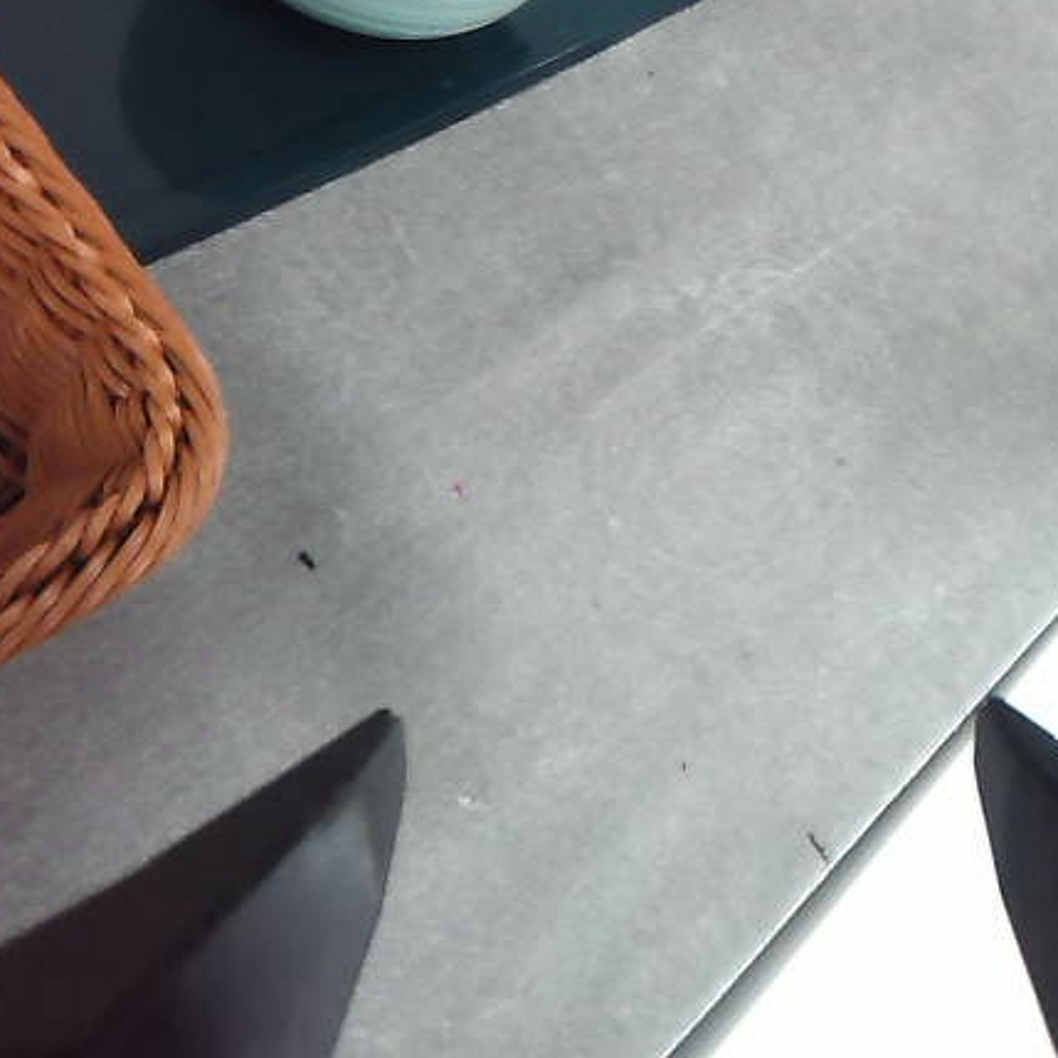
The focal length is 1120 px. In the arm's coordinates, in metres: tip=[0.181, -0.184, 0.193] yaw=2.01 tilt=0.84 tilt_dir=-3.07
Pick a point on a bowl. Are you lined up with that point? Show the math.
Bowl: pixel (418, 1)
Going straight down, the gripper lands at: (432, 863)
Error right in the image ~ -0.032 m
Error up in the image ~ 0.202 m
Image right, in the arm's axes = (cos(yaw), sin(yaw)) = (cos(2.01), sin(2.01)) = (-0.425, 0.905)
Image up, in the arm's axes = (-sin(yaw), cos(yaw)) = (-0.905, -0.425)
Move = error right * image right + error up * image up = -0.032 * (-0.425, 0.905) + 0.202 * (-0.905, -0.425) = (-0.169, -0.115) m
New position = tip + move = (0.181, -0.184) + (-0.169, -0.115) = (0.012, -0.299) m
Length of the move = sqrt((-0.169)**2 + (-0.115)**2) = 0.204 m
Lined up (within 0.02 m)? 0.204 >= 0.02, so no
